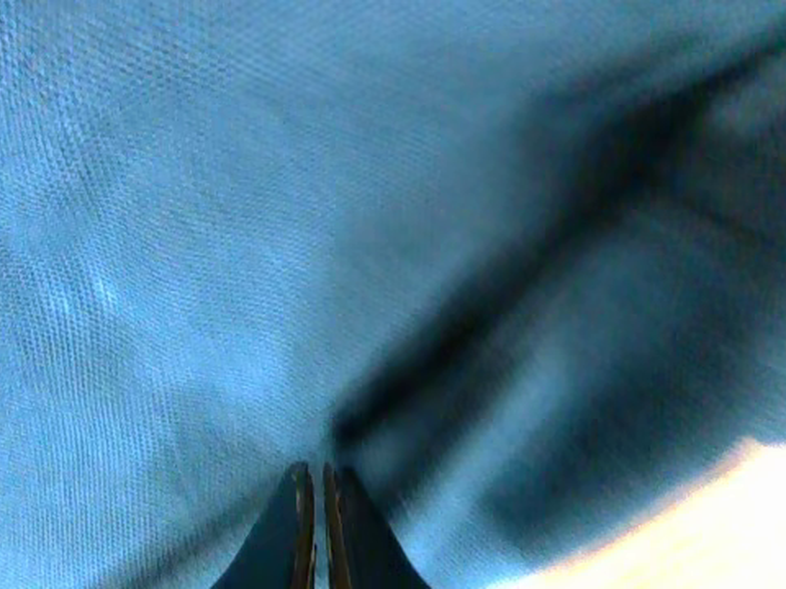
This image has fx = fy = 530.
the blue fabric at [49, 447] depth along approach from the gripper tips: 2.1 cm.
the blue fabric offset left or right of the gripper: 6.3 cm to the left.
